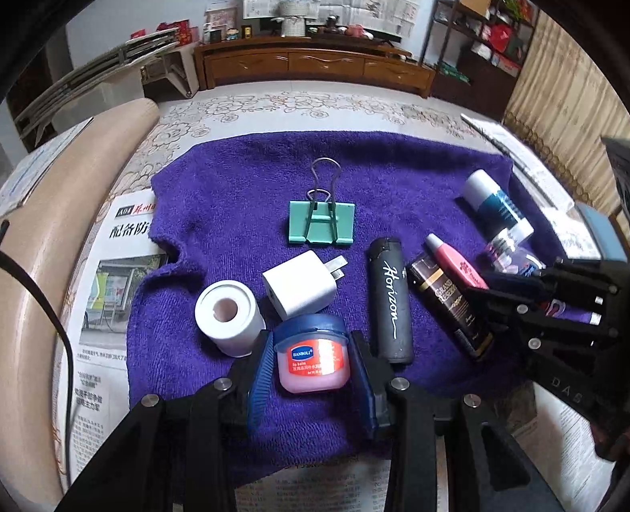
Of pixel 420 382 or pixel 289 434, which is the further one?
pixel 420 382

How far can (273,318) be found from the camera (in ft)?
0.424

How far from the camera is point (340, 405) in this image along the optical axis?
0.103 meters

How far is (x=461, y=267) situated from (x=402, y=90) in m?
2.106

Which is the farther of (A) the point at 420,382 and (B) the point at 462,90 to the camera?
(B) the point at 462,90

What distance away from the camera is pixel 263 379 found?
8.6 cm

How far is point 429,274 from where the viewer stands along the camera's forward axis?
0.463 ft

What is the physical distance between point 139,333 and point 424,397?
118 mm

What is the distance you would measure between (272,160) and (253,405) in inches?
6.72

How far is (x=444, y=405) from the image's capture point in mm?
64

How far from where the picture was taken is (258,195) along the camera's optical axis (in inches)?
6.96

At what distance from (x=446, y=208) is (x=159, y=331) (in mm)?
225

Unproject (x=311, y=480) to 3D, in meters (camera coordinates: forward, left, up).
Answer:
(0.085, 0.001, -0.111)

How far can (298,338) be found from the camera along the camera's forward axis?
0.349 feet

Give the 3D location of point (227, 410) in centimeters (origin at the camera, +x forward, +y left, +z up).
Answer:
(6.3, 2.8, -4.8)

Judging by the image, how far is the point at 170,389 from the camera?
79 mm

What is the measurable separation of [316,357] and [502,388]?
0.126m

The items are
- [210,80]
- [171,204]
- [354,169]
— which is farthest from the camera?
[210,80]

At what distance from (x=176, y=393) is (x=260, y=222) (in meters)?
0.119

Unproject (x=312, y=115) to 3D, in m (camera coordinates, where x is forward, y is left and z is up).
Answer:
(0.282, 0.002, 0.182)

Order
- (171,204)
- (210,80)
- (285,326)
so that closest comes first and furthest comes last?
(285,326), (171,204), (210,80)

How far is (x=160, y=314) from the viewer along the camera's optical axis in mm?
94
